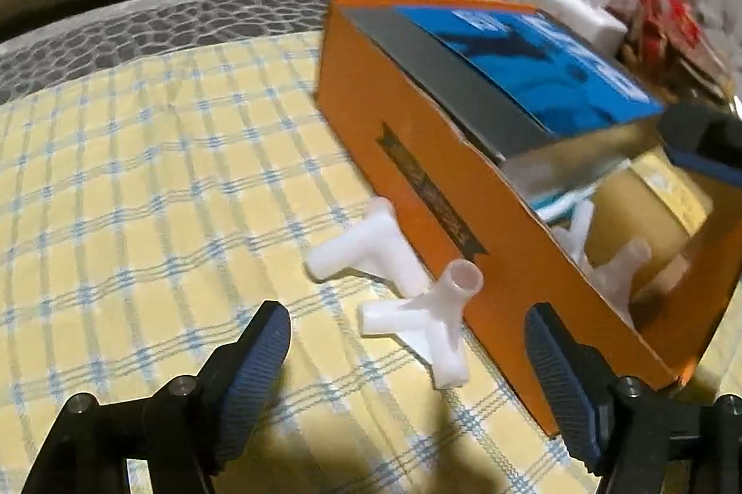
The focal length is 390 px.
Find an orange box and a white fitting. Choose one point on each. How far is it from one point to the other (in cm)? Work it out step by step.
Orange box: at (453, 201), depth ~ 18.5 cm
White fitting: at (428, 321), depth ~ 18.8 cm
Gap in the image plane ~ 6.0 cm
Depth gap = 18.8 - 18.5 = 0.3 cm
Straight-line distance = sqrt(gap in the image plane**2 + depth gap**2) = sqrt(6.0**2 + 0.3**2) = 6.0 cm
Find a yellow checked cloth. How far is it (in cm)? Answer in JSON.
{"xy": [101, 229], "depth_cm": 18.1}
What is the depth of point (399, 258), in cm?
20.1
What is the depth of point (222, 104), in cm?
27.8
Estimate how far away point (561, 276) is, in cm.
13.9
